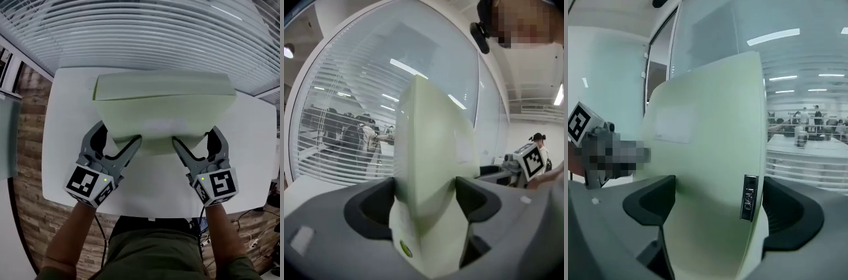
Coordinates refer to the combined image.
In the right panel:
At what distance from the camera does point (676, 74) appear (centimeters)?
Estimated at 58.9 cm.
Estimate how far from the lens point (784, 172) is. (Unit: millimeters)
Roughly 278 mm from the viewpoint.
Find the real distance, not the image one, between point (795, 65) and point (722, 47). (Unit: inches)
~12.6 in
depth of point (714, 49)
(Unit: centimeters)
36.3 cm or so.
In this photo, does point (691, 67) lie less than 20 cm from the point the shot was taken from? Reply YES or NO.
NO
